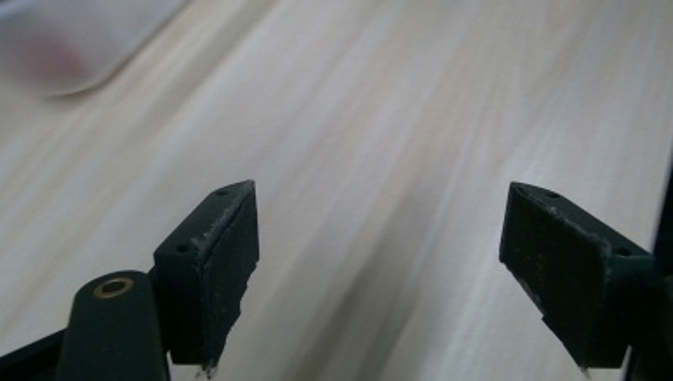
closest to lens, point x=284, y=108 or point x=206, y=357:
Point x=206, y=357.
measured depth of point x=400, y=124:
6.2 inches.
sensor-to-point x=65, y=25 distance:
4.6 inches.
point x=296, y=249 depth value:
5.4 inches.
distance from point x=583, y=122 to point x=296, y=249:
5.4 inches.
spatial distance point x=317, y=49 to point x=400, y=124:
2.0 inches.
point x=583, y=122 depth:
6.4 inches.
